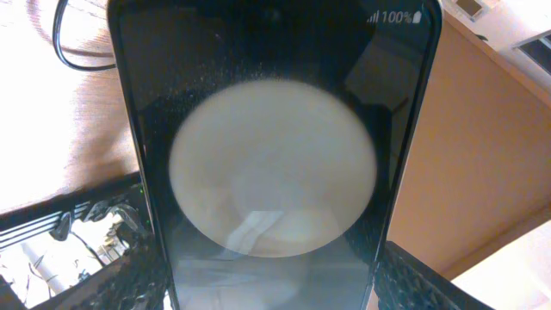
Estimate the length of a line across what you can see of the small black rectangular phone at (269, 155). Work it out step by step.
True span ≈ 7.3 cm
Endpoints: (138, 155), (406, 155)
Apparent span = 406 − 138 = 268 px
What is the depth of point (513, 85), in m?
0.770
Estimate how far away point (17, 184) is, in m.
0.352
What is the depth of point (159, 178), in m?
0.079
